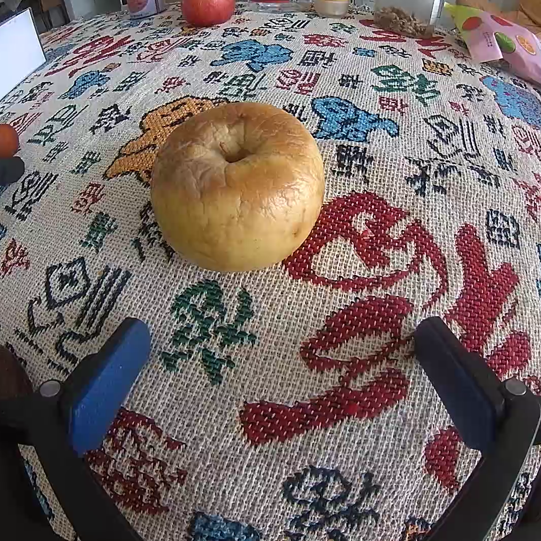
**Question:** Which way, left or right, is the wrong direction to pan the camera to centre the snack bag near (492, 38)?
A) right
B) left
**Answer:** B

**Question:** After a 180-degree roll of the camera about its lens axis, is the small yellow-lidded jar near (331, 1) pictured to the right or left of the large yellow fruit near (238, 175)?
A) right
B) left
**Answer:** B

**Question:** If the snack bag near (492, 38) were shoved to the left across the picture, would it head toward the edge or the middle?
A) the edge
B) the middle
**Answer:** B

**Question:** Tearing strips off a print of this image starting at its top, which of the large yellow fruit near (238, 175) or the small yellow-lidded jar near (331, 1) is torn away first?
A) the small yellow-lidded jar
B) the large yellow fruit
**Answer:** A

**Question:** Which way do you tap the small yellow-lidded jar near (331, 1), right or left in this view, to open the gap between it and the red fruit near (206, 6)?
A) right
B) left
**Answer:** A

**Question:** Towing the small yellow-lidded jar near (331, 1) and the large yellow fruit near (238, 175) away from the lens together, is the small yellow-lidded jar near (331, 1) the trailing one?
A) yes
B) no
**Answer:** B

